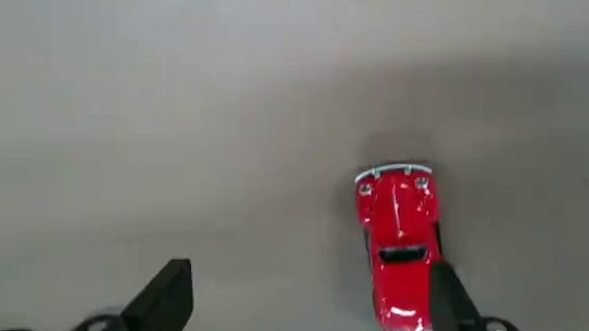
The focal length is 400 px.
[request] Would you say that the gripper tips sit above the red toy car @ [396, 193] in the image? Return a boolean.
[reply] False
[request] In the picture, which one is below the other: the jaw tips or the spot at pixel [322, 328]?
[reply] The spot at pixel [322, 328]
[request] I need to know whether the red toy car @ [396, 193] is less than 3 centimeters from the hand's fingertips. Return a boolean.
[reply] False
